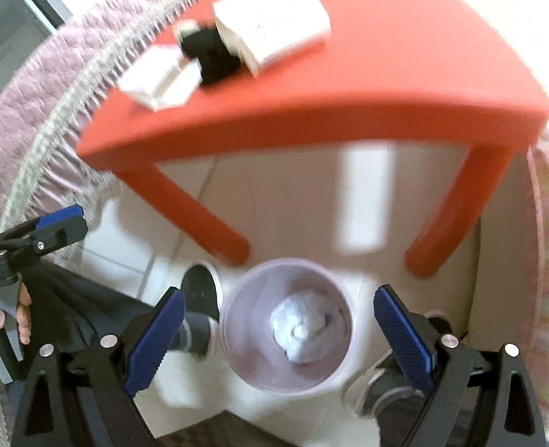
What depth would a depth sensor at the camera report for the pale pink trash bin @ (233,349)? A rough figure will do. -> 366 mm
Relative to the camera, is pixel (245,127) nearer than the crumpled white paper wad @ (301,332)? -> Yes
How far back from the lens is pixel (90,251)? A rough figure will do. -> 428 mm
